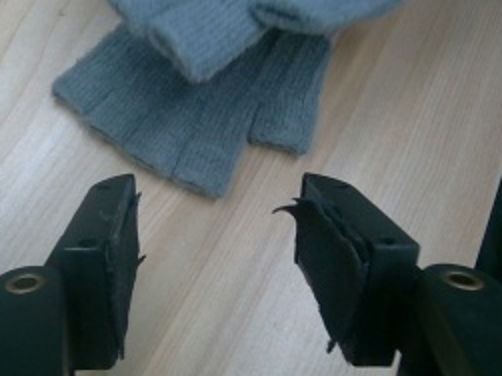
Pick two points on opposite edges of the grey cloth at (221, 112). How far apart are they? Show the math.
Physical size ≈ 11.4 cm
Edges: (70, 107), (314, 116)
Size in the image = √((314 − 70)² + (116 − 107)²) = 244 px
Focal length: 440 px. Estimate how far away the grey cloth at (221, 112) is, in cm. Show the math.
Distance = focal length × physical size ÷ size in the image = 440 × 11.4 ÷ 244 = 20.6 cm
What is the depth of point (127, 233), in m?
0.094
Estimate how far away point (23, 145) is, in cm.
19.1
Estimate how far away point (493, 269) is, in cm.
20.5
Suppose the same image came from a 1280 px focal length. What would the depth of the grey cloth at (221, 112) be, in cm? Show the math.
Distance = focal length × physical size ÷ size in the image = 1280 × 11.4 ÷ 244 = 59.8 cm
